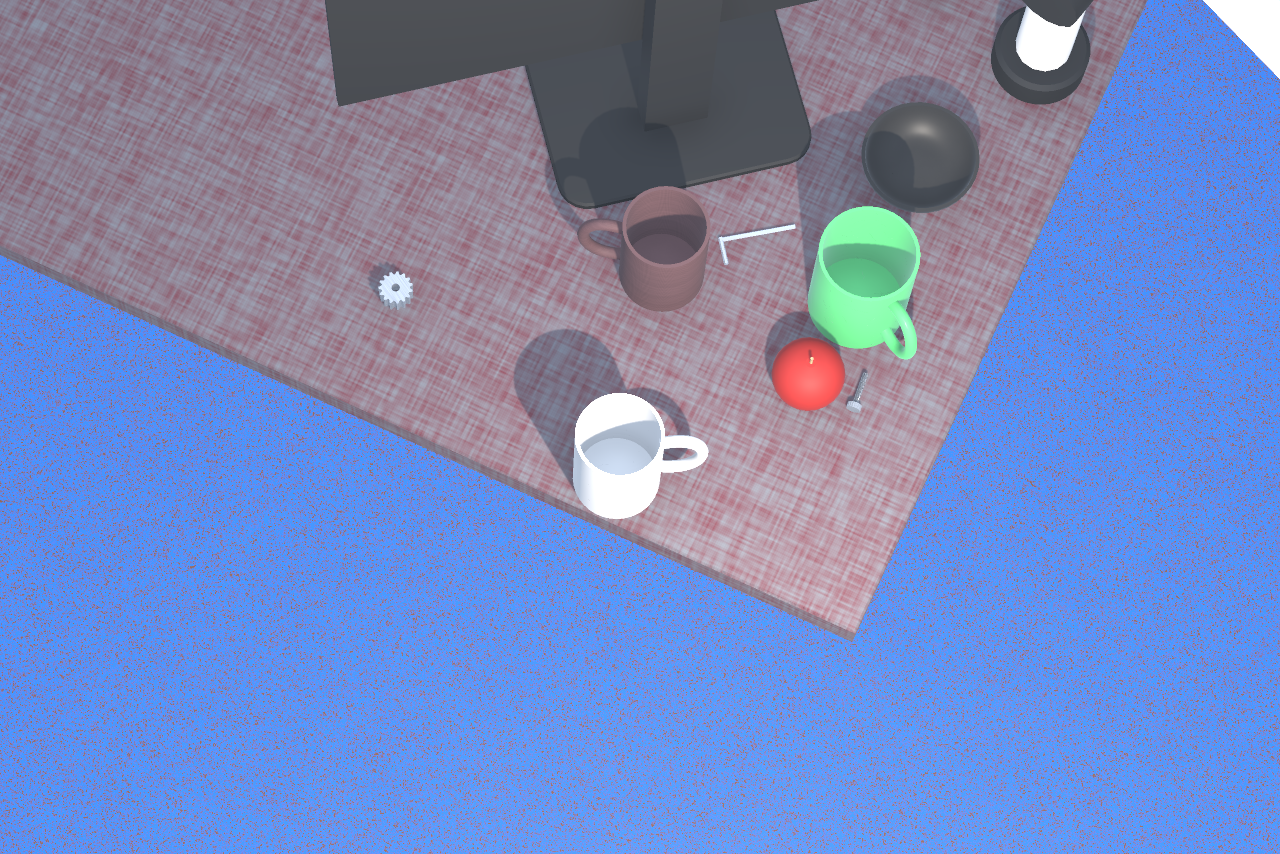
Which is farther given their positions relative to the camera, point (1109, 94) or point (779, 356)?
point (1109, 94)

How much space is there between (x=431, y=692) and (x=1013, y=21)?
1.016 metres

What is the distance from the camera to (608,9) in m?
2.715

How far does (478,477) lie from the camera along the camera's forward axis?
11.812 ft

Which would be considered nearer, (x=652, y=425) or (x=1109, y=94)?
(x=652, y=425)

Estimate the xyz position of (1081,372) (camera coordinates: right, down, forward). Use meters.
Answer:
(0.470, -0.058, 3.661)

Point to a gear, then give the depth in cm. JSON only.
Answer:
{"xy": [394, 295], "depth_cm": 283.6}

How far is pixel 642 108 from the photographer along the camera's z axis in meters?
2.876

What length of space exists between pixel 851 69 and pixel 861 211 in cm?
20.5

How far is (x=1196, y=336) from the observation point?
12.070ft

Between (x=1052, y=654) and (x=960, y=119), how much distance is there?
2.786 ft

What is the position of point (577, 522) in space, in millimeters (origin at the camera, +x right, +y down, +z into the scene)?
(-65, 100, 3588)

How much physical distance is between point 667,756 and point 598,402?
34.38 inches

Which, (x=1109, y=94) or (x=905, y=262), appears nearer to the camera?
(x=905, y=262)

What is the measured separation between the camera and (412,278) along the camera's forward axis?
285.7 centimetres

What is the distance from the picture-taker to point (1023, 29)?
2864 mm

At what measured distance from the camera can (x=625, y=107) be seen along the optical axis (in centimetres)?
290.3

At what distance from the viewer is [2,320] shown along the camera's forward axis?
363.9 cm
